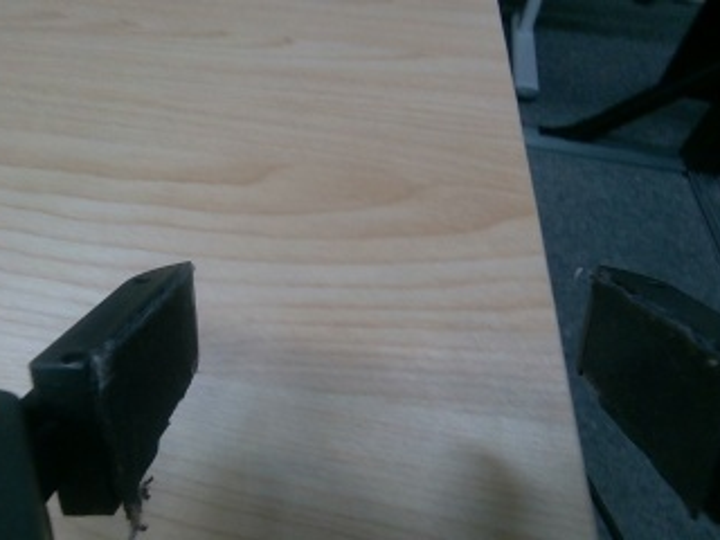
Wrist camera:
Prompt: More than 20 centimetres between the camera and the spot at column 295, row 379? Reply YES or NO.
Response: NO

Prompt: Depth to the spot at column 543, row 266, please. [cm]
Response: Somewhere near 16.0 centimetres.

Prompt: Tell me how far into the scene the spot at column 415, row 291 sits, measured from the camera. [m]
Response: It's about 0.149 metres away.

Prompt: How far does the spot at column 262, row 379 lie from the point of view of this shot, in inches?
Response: 4.9 inches.

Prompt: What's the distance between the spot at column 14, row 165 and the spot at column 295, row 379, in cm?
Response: ~13.1 centimetres

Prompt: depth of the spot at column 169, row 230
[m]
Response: Looks like 0.155 metres.

